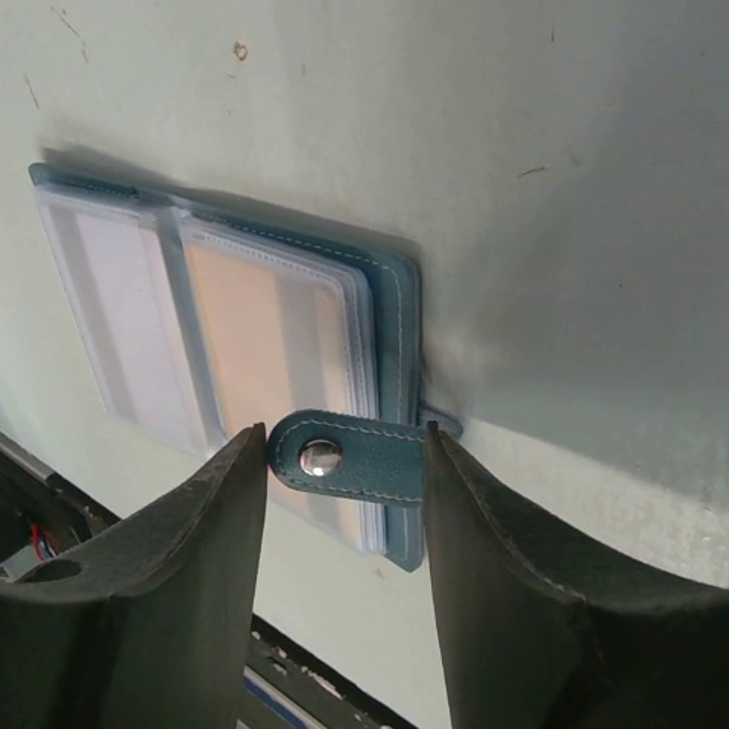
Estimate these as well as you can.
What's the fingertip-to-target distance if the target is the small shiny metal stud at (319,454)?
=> 0.7 centimetres
